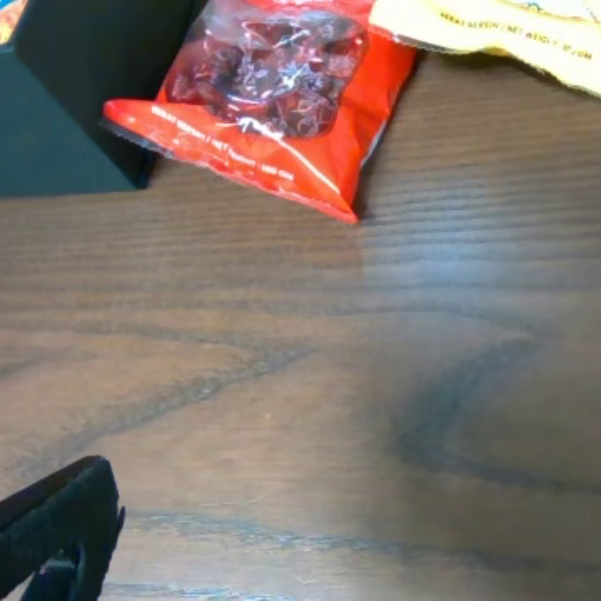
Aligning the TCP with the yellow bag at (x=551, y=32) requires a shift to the right.
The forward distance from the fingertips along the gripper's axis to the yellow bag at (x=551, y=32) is 162 mm.
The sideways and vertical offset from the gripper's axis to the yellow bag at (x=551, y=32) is 69 mm to the right and 78 mm up.
